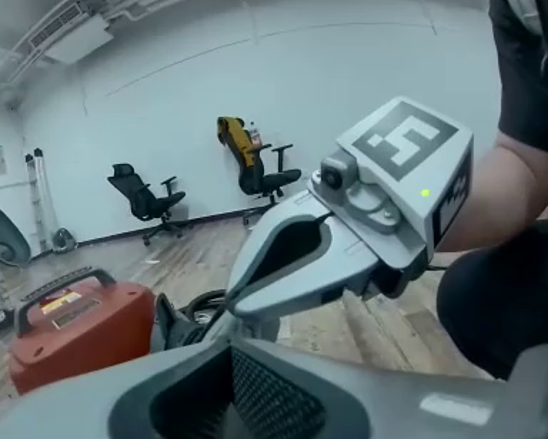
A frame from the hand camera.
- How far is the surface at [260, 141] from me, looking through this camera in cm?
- approx. 190cm
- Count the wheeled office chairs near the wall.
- Two chairs
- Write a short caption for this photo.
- Grippers in a sparsely furnished room
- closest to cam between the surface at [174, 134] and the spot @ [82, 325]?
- the spot @ [82, 325]
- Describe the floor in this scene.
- The floor has a wood-plank look in brownish-grey tones.
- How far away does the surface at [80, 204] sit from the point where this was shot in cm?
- approx. 271cm
